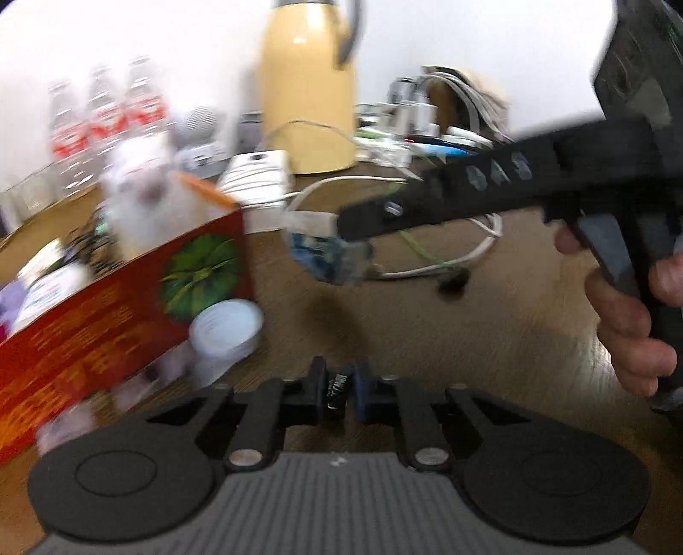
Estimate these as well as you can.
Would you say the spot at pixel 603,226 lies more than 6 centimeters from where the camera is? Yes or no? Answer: Yes.
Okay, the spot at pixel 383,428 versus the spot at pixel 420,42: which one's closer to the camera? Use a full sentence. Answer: In the depth comparison of the spot at pixel 383,428 and the spot at pixel 420,42, the closer one is the spot at pixel 383,428.
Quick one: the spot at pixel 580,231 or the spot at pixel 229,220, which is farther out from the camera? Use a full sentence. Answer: Depth comparison of the spot at pixel 229,220 and the spot at pixel 580,231: the farther is the spot at pixel 229,220.
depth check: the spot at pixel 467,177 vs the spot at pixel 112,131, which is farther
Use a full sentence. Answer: From the camera's viewpoint, the farther of the spot at pixel 467,177 and the spot at pixel 112,131 is the spot at pixel 112,131.
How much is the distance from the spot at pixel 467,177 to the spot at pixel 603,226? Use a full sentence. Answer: The distance separating the spot at pixel 467,177 and the spot at pixel 603,226 is roughly 6.2 centimeters.
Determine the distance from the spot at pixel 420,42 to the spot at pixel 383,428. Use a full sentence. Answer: Between the spot at pixel 420,42 and the spot at pixel 383,428, the distance is 96.6 centimeters.
